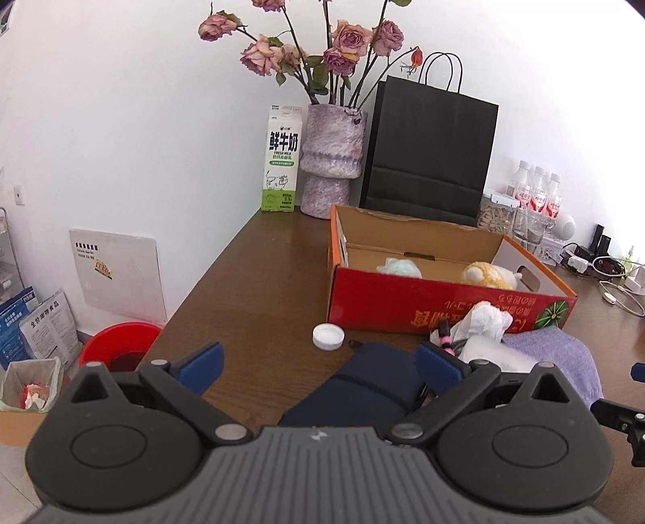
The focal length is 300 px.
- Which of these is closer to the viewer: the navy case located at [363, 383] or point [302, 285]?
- The navy case located at [363, 383].
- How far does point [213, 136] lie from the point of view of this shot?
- Approximately 674 millimetres.
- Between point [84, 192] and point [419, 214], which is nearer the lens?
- Point [419, 214].
